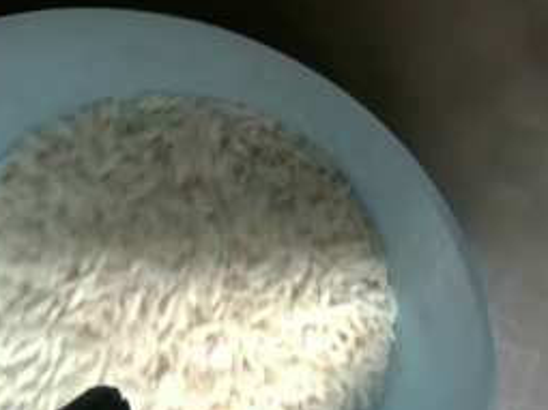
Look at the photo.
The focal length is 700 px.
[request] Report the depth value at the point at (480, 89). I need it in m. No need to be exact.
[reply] 0.14 m.
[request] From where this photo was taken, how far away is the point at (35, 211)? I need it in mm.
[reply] 138 mm.
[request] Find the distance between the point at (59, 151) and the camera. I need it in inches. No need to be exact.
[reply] 5 in.
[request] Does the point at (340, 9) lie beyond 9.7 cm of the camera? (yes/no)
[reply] Yes.
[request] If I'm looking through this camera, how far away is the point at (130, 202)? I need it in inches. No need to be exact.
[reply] 5 in.
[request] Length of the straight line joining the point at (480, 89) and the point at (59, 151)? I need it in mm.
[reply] 84 mm.
